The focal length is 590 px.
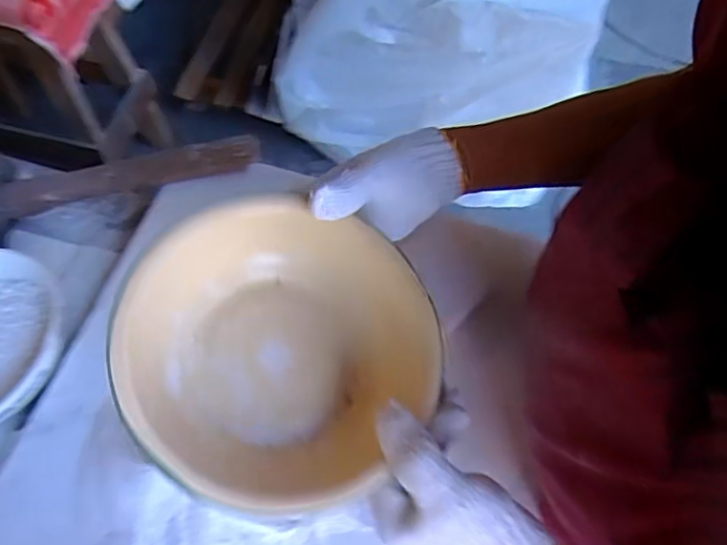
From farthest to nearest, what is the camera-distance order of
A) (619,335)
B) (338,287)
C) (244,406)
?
(338,287) > (244,406) > (619,335)

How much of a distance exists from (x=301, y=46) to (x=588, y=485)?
1.319m

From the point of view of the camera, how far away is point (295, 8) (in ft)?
5.149

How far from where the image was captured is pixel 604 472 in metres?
0.367

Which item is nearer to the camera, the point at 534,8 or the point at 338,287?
the point at 338,287

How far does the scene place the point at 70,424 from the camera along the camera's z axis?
0.476m

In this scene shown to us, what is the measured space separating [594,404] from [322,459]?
172mm

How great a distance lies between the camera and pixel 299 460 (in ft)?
1.156

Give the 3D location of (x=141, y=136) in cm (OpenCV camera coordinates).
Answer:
(-67.5, -41.3, 177.0)

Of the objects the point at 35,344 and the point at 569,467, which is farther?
the point at 35,344

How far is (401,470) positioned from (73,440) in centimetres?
29.6

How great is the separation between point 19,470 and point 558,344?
0.414 metres

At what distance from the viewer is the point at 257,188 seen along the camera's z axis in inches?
24.72

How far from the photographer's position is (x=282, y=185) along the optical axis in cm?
63.8

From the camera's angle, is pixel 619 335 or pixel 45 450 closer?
pixel 619 335

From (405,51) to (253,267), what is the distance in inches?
50.86

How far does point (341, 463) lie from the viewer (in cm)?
35.3

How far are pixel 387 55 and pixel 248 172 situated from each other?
1058mm

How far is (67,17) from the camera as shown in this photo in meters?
1.156

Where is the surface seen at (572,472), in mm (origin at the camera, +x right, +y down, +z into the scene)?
(136, 131, 394)

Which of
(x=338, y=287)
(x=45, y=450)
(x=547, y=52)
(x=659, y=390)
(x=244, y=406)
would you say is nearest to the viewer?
(x=659, y=390)

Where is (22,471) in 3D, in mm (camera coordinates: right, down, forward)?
(-263, 154, 451)

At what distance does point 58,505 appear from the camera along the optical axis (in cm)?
43.9
